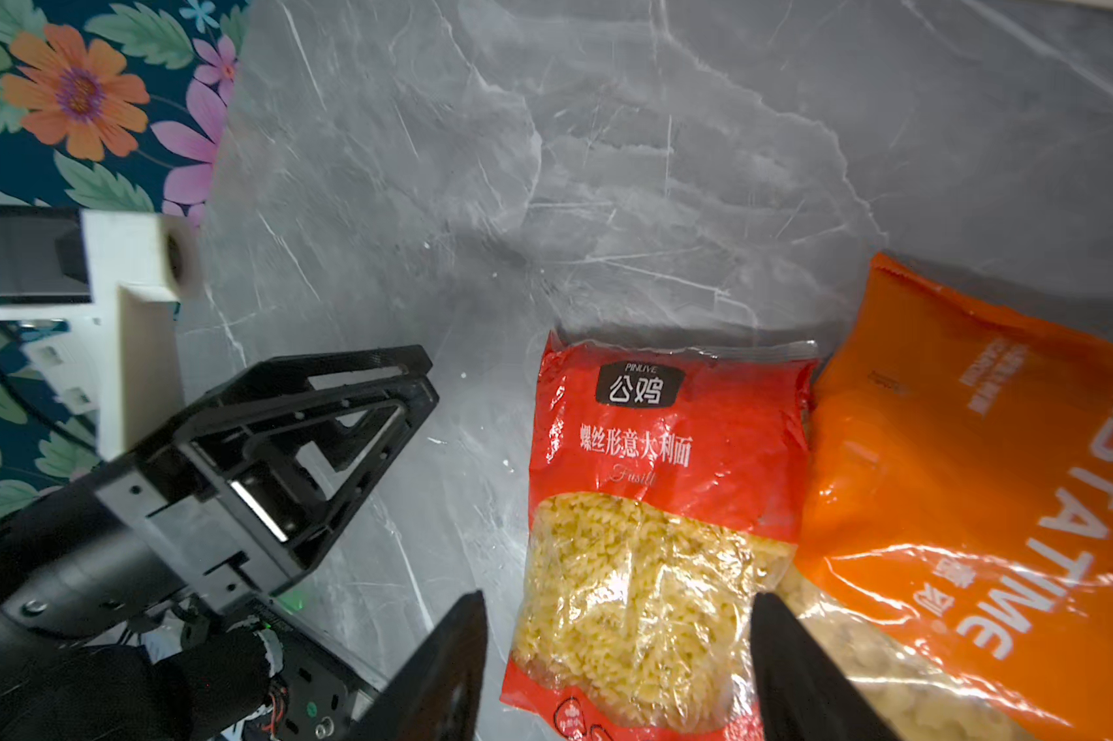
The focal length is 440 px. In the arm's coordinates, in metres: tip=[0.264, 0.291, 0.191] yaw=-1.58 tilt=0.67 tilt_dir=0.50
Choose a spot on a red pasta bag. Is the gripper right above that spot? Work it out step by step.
Red pasta bag: at (670, 441)
Going straight down, the gripper lands at: (698, 513)
Offset right in the image ≈ -0.013 m
Offset up in the image ≈ 0.031 m
Image right, in the arm's axes = (cos(yaw), sin(yaw)) = (cos(-1.58), sin(-1.58)) = (-0.009, -1.000)
Image up, in the arm's axes = (-sin(yaw), cos(yaw)) = (1.000, -0.009)
Move = offset right × image right + offset up × image up = -0.013 × (-0.009, -1.000) + 0.031 × (1.000, -0.009) = (0.031, 0.013) m
Target = tip + move = (0.264, 0.291) + (0.031, 0.013) = (0.295, 0.304) m
Distance to move = √(0.031² + 0.013²) = 0.034 m
Lined up (within 0.02 m)? 0.034 ≥ 0.02, so no
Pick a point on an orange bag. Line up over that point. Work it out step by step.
Orange bag: at (1010, 518)
Going straight down, the gripper lands at: (698, 513)
Offset right in the image ≈ 0.117 m
Offset up in the image ≈ 0.007 m
Image right, in the arm's axes = (cos(yaw), sin(yaw)) = (cos(-1.58), sin(-1.58)) = (-0.009, -1.000)
Image up, in the arm's axes = (-sin(yaw), cos(yaw)) = (1.000, -0.009)
Move = offset right × image right + offset up × image up = 0.117 × (-0.009, -1.000) + 0.007 × (1.000, -0.009) = (0.006, -0.117) m
Target = tip + move = (0.264, 0.291) + (0.006, -0.117) = (0.270, 0.174) m
Distance to move = √(0.006² + (-0.117)²) = 0.117 m
Lined up before moving (within 0.02 m)? 0.117 ≥ 0.02, so no
